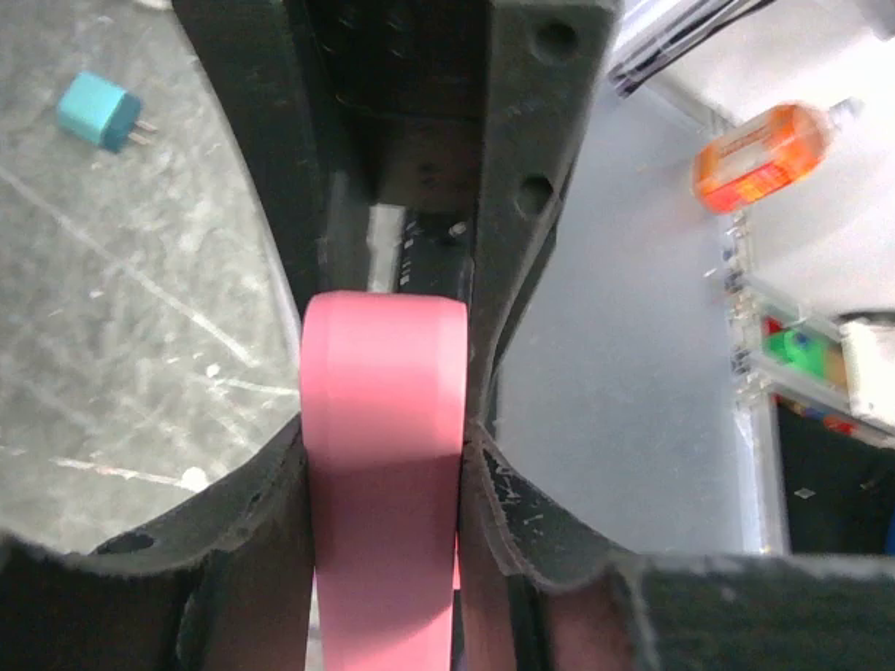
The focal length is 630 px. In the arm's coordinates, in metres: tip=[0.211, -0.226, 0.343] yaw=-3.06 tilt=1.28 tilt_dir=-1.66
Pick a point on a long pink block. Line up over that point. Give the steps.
Long pink block: at (383, 346)
Going straight down, the gripper lands at: (161, 523)
Gap right in the image ≈ -0.020 m (measured in the arm's xy plane; from this camera angle, the point appears right of the landing spot)
Gap up in the image ≈ 0.006 m
Image right, in the arm's axes = (cos(yaw), sin(yaw)) = (cos(-3.06), sin(-3.06)) = (-0.997, -0.082)
Image up, in the arm's axes = (-sin(yaw), cos(yaw)) = (0.082, -0.997)
Move = gap right × image right + gap up × image up = -0.020 × (-0.997, -0.082) + 0.006 × (0.082, -0.997) = (0.020, -0.004) m
Goal = tip + move = (0.211, -0.226) + (0.020, -0.004) = (0.231, -0.230) m
Length of the move = √(0.020² + (-0.004)²) = 0.02040 m
Already lined up (within 0.02 m)? 0.02040 ≥ 0.02, so no
